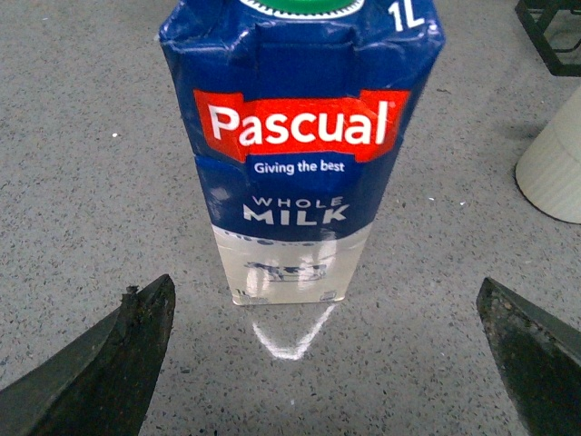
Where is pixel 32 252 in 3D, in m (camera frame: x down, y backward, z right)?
(0.020, -0.252, -0.181)

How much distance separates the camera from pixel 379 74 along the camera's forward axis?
0.09 m

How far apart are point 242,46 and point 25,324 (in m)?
0.24

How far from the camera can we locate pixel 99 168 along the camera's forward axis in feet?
0.96

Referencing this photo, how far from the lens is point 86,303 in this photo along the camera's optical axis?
0.768 ft

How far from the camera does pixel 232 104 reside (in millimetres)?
89

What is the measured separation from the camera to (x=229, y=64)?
0.08m

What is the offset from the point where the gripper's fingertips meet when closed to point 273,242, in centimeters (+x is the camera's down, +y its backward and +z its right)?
(-1.1, -4.0, -1.6)

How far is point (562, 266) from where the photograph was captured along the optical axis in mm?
259

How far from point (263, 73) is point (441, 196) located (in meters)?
0.24

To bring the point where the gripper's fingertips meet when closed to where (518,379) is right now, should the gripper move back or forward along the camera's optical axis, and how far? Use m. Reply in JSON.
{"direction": "back", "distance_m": 0.017}

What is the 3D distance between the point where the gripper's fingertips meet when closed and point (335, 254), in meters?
0.06

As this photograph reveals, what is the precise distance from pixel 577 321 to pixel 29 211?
0.40 metres

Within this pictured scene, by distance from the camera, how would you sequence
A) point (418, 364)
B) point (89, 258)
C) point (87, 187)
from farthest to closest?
1. point (87, 187)
2. point (89, 258)
3. point (418, 364)

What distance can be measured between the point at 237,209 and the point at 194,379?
13.6 centimetres

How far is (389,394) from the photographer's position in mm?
211

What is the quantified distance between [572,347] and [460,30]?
450mm

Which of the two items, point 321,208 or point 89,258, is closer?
point 321,208

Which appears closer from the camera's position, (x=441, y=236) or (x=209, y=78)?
(x=209, y=78)

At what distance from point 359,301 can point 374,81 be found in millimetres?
177

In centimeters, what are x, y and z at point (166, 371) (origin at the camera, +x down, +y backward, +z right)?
(8.8, -21.4, -7.3)

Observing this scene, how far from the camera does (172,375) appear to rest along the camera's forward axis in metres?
0.21

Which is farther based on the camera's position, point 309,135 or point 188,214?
point 188,214

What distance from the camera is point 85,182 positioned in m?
0.29

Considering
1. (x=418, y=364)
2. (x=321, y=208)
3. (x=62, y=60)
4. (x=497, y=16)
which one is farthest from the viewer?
(x=497, y=16)

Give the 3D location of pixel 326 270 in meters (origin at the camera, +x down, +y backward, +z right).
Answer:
(0.023, -0.175, 0.018)

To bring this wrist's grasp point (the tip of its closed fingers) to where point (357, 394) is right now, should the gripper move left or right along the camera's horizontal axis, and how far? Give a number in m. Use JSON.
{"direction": "right", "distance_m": 0.029}
